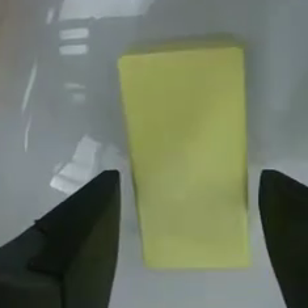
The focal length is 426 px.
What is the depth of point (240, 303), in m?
0.144
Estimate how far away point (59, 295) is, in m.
0.062
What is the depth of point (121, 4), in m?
0.119
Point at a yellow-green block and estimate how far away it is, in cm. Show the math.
Pixel: (185, 154)
Edges: (130, 161), (246, 155)
Size in pixels = √((246 − 130)² + (161 − 155)²) = 116 px
Actual size ≈ 2.7 cm
Depth = focal length × actual size ÷ size in pixels = 426 × 2.7 ÷ 116 = 9.9 cm
